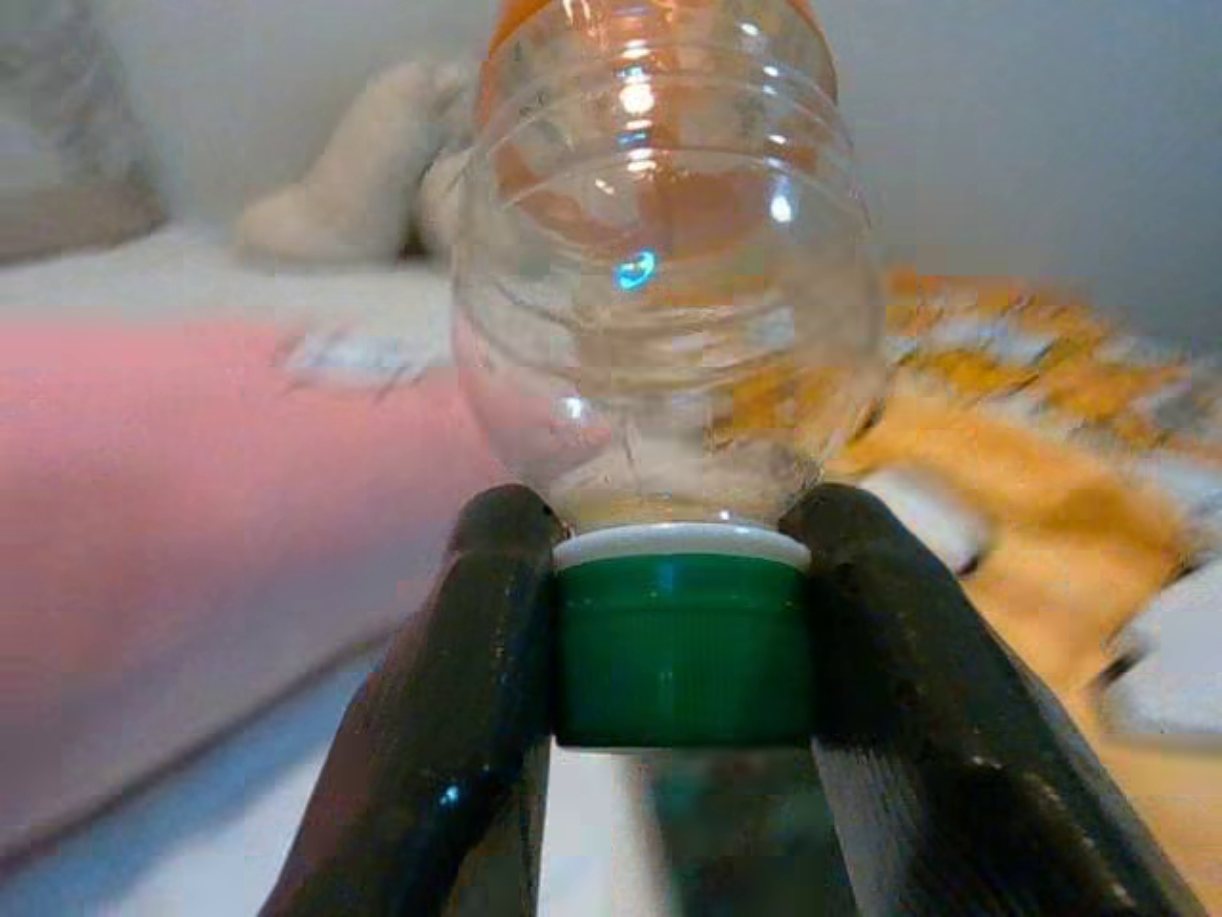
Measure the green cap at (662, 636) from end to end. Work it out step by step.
True size ≈ 2.5 cm
Edges: (558, 636), (808, 636)
Apparent size = 808 - 558 = 250 px
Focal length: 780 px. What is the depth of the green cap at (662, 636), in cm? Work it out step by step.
Depth = focal length · true size / apparent size = 780 · 2.5 / 250 = 7.8 cm
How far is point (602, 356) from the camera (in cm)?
9.3
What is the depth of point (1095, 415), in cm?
72.8
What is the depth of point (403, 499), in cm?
31.2
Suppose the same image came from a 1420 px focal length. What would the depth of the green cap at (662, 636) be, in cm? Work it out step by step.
Depth = focal length · true size / apparent size = 1420 · 2.5 / 250 = 14.2 cm
